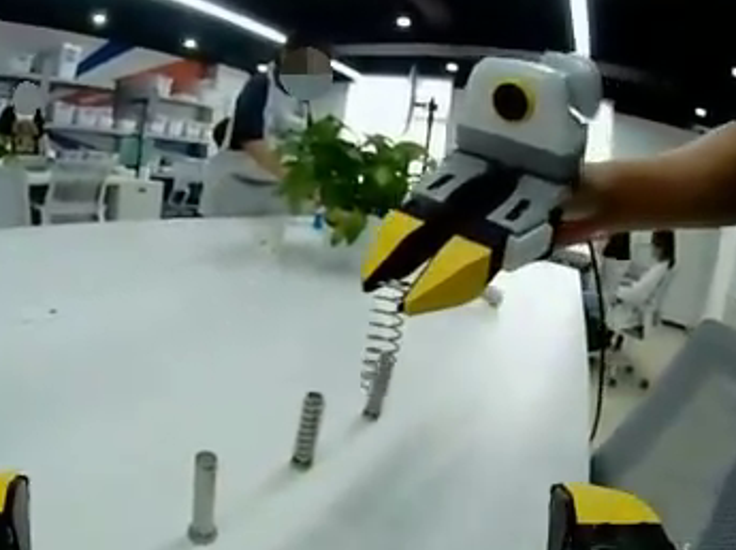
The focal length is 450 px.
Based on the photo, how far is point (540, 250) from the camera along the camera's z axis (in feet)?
0.757

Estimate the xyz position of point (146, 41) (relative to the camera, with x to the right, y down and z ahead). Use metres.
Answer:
(-2.637, -2.936, 4.551)

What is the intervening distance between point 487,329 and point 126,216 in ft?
9.526

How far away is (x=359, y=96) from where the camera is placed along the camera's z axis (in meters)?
5.801

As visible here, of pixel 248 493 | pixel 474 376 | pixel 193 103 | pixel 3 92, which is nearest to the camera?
pixel 248 493

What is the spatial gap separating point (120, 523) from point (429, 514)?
191 mm

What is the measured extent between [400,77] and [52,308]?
5766 millimetres

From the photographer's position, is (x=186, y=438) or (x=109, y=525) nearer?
(x=109, y=525)

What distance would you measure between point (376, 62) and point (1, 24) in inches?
187.14

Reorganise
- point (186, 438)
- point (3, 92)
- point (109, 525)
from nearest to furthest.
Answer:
point (109, 525), point (186, 438), point (3, 92)

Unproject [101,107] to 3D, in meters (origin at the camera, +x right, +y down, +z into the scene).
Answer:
(-3.042, -1.997, 4.337)

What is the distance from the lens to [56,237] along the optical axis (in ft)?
2.775

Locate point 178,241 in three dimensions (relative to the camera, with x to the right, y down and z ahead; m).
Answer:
(-0.444, -0.079, 0.994)

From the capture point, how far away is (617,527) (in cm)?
7.9

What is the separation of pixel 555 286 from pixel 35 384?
1.288 metres

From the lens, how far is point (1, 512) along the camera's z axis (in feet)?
0.189

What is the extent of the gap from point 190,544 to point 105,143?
5.364 metres

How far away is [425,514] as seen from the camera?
0.264 meters

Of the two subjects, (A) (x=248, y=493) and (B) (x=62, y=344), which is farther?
(B) (x=62, y=344)

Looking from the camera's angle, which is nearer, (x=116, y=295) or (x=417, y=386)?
(x=417, y=386)

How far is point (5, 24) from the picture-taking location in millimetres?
3212

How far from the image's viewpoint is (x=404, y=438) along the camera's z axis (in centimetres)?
35.8

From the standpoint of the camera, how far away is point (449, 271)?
197 millimetres
